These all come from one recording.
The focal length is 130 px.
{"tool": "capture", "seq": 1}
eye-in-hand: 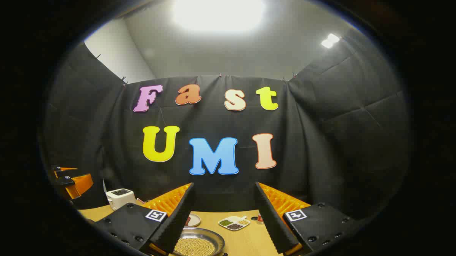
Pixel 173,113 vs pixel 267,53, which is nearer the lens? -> Of pixel 173,113 and pixel 267,53, the lower depth value goes to pixel 173,113.
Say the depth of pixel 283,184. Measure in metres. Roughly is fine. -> From the viewpoint of this photo, pixel 283,184 is 0.78 metres away.
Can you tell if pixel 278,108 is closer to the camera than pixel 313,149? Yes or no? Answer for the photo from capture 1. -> No
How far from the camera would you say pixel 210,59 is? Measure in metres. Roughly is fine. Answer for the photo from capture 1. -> In camera coordinates, pixel 210,59 has a depth of 2.10 metres.
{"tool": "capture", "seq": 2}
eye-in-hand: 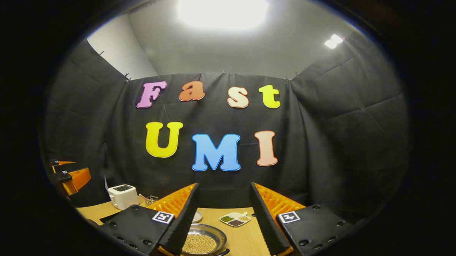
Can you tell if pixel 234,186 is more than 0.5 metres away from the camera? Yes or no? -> Yes
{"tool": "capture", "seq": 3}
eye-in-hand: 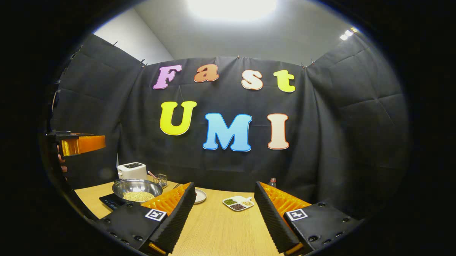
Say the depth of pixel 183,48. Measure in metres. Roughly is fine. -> Pixel 183,48 has a depth from the camera of 1.98 metres.
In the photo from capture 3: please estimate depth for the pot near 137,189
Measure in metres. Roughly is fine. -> The distance from the camera to the pot near 137,189 comes out to 0.45 metres.
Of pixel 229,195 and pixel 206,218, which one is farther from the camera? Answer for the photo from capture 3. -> Checking pixel 206,218 against pixel 229,195, the farther from the camera turns out to be pixel 229,195.
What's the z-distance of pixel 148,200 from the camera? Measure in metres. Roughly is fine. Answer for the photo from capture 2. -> The depth at pixel 148,200 is 0.53 metres.
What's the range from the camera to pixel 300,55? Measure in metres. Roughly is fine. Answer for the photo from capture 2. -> From the lens, pixel 300,55 is about 1.75 metres away.
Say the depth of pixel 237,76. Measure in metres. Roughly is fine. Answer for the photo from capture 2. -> Looking through the camera, pixel 237,76 is about 1.05 metres away.
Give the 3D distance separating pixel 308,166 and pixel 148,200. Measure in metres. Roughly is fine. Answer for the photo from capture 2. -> Going straight from pixel 308,166 to pixel 148,200 covers 1.19 metres.
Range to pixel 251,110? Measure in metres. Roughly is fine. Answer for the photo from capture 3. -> The range from the camera to pixel 251,110 is 0.90 metres.
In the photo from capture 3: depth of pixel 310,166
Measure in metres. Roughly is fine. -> Pixel 310,166 is at a depth of 0.74 metres.
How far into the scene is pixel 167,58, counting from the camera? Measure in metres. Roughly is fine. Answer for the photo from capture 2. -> The camera sees pixel 167,58 at a depth of 1.95 metres.
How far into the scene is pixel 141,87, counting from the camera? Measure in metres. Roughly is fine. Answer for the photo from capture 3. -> The distance from the camera to pixel 141,87 is 0.99 metres.
